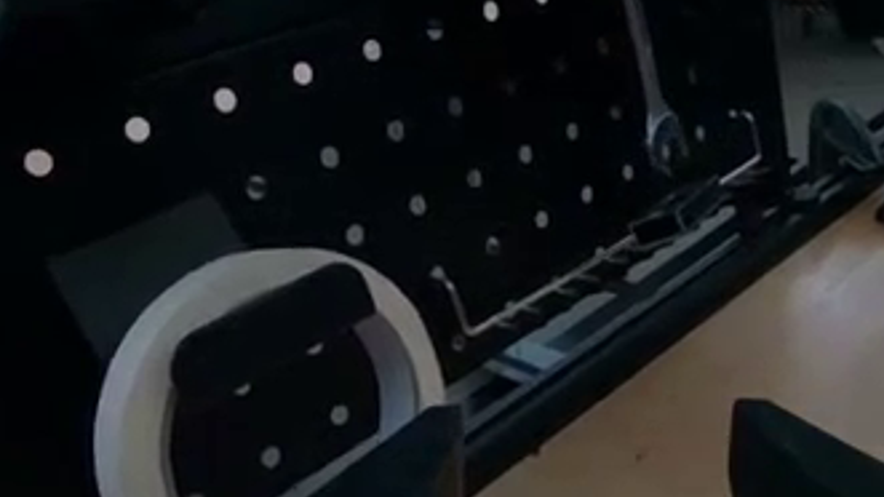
**Question:** Is the wrench near (663, 134) left or right of the robot hand?
**Answer:** right

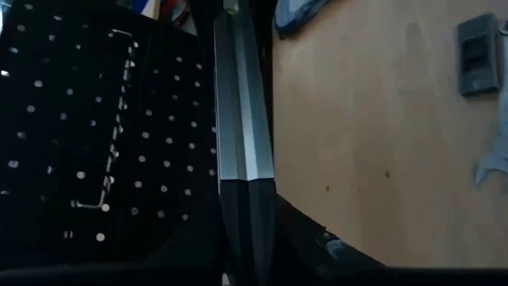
**Question:** Is the wrench near (500, 161) left or right of the robot hand?
**Answer:** right

